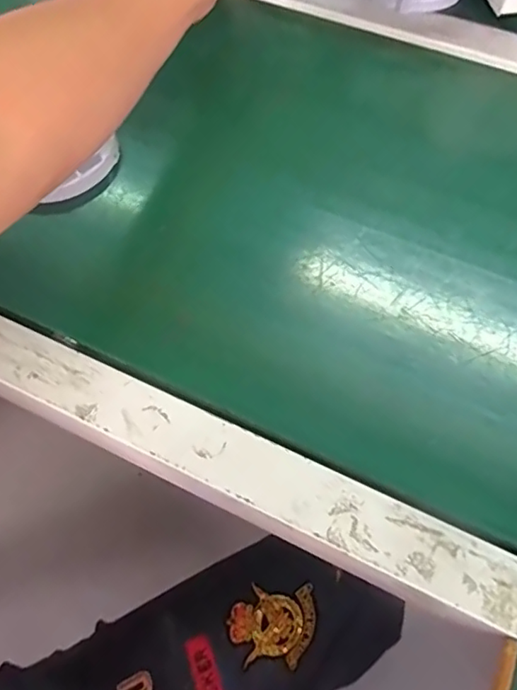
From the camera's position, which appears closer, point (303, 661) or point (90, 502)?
point (303, 661)

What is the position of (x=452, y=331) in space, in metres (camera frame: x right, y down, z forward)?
(0.134, -0.010, 0.387)

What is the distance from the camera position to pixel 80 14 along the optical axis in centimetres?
30.7

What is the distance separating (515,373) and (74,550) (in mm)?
941

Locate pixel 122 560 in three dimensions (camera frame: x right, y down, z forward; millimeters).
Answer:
(-254, 398, 1070)

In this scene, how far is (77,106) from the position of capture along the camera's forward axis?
299 mm

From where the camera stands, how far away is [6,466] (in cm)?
106.7

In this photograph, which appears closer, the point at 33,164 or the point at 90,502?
the point at 33,164

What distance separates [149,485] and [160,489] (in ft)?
0.078

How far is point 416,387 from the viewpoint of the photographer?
0.378m

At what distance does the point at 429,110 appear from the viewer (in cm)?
56.9

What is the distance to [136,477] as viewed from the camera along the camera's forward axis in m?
1.109

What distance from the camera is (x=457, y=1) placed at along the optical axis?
538 mm

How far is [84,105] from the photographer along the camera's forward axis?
30.3 cm

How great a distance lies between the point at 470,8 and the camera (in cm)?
54.4

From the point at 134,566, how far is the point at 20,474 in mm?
275

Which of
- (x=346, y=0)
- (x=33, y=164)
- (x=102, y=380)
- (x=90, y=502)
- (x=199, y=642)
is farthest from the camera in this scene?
(x=90, y=502)

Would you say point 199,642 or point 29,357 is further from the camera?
point 199,642

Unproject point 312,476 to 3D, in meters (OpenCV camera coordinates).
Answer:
(0.032, 0.077, 0.338)

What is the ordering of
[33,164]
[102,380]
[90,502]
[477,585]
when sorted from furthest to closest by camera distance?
[90,502] → [102,380] → [477,585] → [33,164]

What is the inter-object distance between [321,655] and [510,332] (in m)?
0.316

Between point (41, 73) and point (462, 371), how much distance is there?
308 millimetres

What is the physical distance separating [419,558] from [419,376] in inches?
4.57
